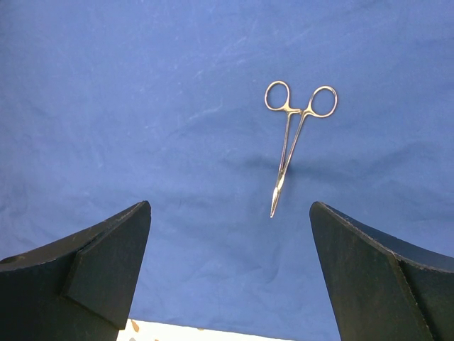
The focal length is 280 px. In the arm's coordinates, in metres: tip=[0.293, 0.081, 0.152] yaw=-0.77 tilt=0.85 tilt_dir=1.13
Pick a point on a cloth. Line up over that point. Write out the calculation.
Cloth: at (131, 99)
Spot straight below the gripper: (277, 182)
Gap right in the picture ≈ -0.168 m
Gap up in the picture ≈ 0.089 m
Picture right, in the arm's axes = (cos(yaw), sin(yaw)) = (cos(-0.77), sin(-0.77)) = (0.718, -0.696)
Picture up, in the arm's axes = (-sin(yaw), cos(yaw)) = (0.696, 0.718)
Move = gap right · picture right + gap up · picture up = -0.168 · (0.718, -0.696) + 0.089 · (0.696, 0.718) = (-0.059, 0.181) m
Goal = tip + move = (0.293, 0.081) + (-0.059, 0.181) = (0.234, 0.262) m
Length of the move = √((-0.059)² + 0.181²) = 0.190 m
Lined up to begin with (within 0.02 m)? 0.190 ≥ 0.02, so no
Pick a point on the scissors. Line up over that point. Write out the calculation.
Scissors: at (308, 111)
Spot straight below the gripper: (277, 182)
Gap right in the picture ≈ 0.027 m
Gap up in the picture ≈ 0.065 m
Picture right, in the arm's axes = (cos(yaw), sin(yaw)) = (cos(-0.77), sin(-0.77)) = (0.718, -0.696)
Picture up, in the arm's axes = (-sin(yaw), cos(yaw)) = (0.696, 0.718)
Move = gap right · picture right + gap up · picture up = 0.027 · (0.718, -0.696) + 0.065 · (0.696, 0.718) = (0.065, 0.028) m
Goal = tip + move = (0.293, 0.081) + (0.065, 0.028) = (0.358, 0.109) m
Length of the move = √(0.065² + 0.028²) = 0.071 m
Lined up to begin with (within 0.02 m)? 0.071 ≥ 0.02, so no
